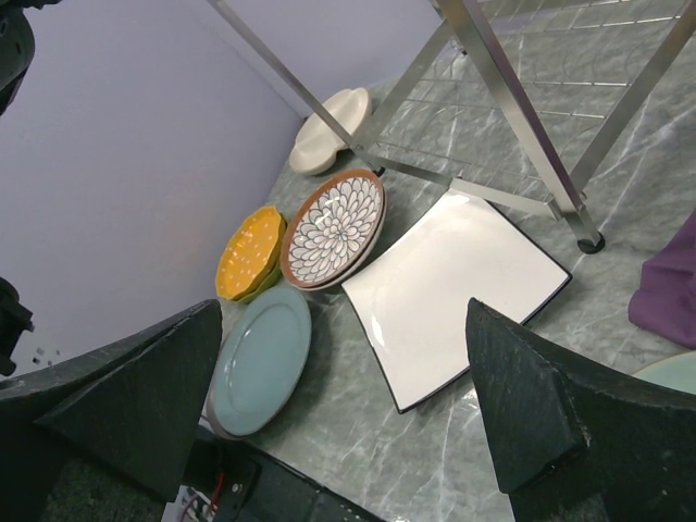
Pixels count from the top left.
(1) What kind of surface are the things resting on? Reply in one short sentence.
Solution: They are resting on a grey marbled surface with pale veins.
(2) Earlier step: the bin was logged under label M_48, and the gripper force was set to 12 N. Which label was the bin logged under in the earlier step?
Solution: Label M_48
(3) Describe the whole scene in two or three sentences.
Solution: Several dishes, including a white rectangular one with a dark edge, a blue-grey oval one, a petal-patterned bowl and a yellow scalloped dish, sit on a grey marbled surface beside a plain pale wall. A metal wire rack stands behind them, and a purple cloth lies at the right. Dark gripper fingers show at the bottom of the view.
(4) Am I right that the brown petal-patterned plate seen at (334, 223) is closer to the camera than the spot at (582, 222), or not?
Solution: No.
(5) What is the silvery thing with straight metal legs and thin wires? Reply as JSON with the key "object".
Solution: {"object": "wire rack"}
